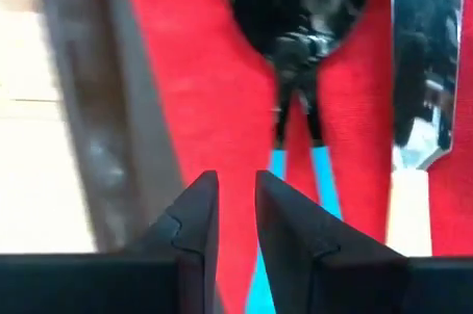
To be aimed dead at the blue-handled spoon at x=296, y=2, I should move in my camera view up.
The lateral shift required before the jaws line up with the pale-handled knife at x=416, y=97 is 5 centimetres right.
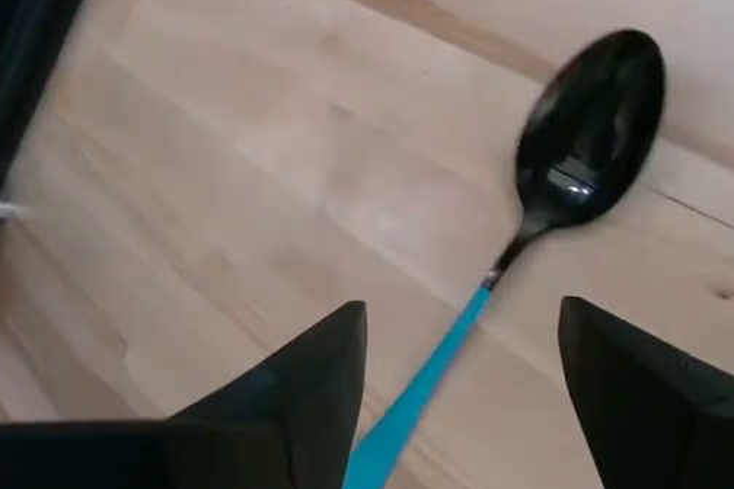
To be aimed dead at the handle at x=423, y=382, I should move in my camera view down.
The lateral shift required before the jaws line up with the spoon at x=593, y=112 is 4 centimetres right.
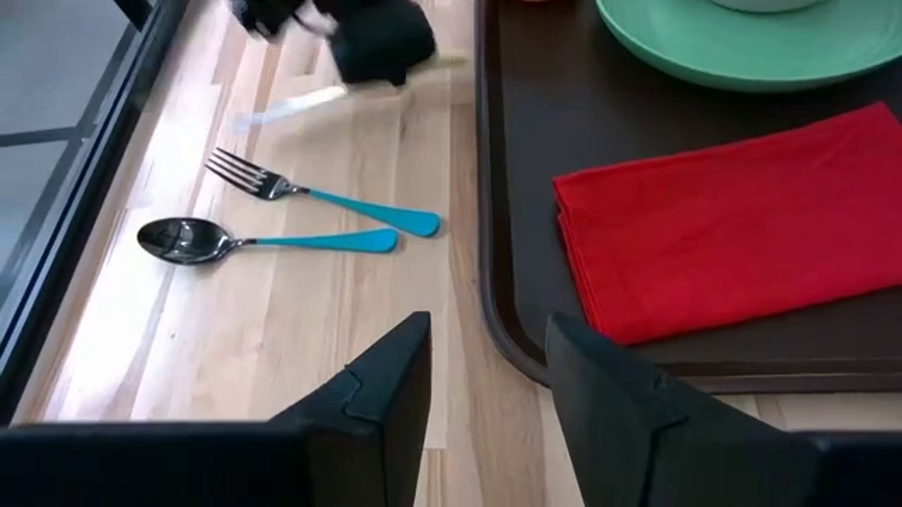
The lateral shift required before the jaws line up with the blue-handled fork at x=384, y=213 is 6 centimetres left.
